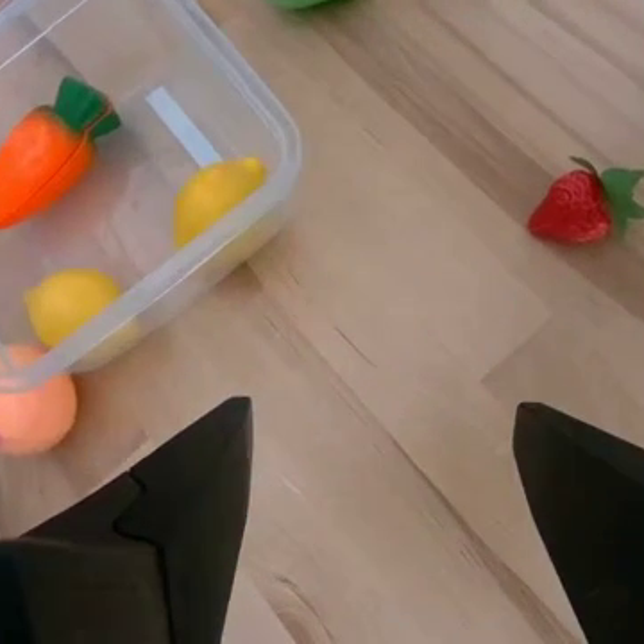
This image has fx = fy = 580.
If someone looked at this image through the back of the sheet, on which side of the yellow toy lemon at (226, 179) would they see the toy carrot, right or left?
right
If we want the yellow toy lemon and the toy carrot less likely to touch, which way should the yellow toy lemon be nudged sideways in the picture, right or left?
right
